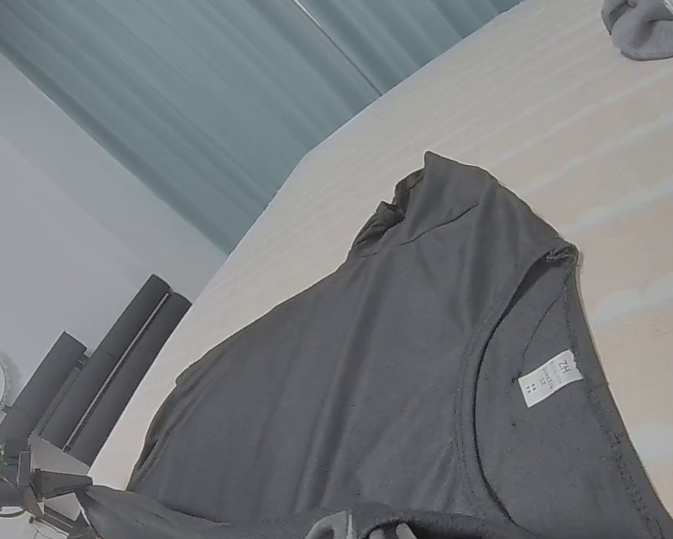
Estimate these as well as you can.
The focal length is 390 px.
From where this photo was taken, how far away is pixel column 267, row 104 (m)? 1.886 m
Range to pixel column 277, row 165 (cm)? 212.5 cm
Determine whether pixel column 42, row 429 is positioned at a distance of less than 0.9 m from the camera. No
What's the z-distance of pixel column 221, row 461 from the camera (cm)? 33.5 cm
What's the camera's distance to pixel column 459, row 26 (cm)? 133.7 cm
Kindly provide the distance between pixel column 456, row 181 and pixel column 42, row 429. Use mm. 2367 mm
